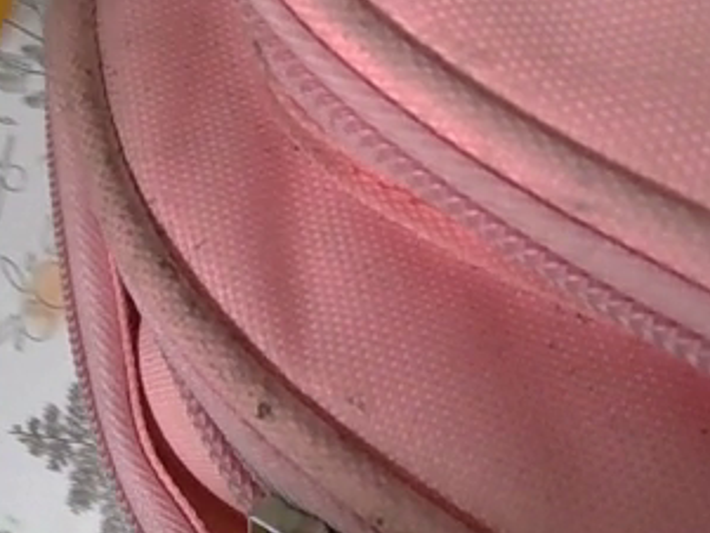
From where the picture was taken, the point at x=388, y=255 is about 81 millimeters away.
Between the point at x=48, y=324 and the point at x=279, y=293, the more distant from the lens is the point at x=48, y=324.
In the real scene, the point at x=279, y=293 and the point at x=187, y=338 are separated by 10 millimeters, point to point.
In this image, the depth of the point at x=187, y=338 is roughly 84 millimeters.
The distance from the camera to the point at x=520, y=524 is 75 millimeters.
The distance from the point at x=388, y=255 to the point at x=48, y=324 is 157 millimeters.
